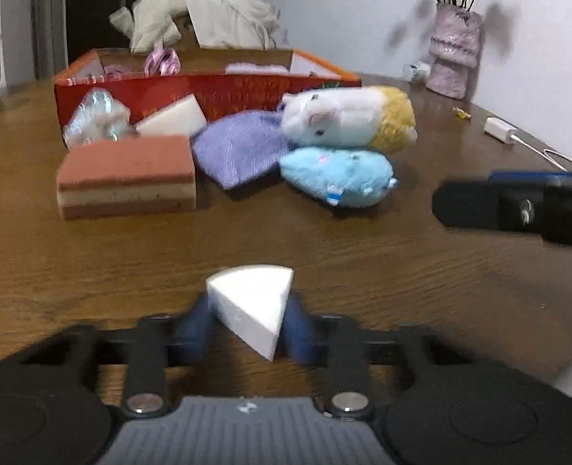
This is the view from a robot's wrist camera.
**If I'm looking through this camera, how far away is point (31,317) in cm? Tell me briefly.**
Around 14.4 centimetres.

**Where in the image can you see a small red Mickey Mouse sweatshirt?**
I can't find the small red Mickey Mouse sweatshirt in this picture.

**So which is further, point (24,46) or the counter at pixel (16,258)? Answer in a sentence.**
Point (24,46) is further.

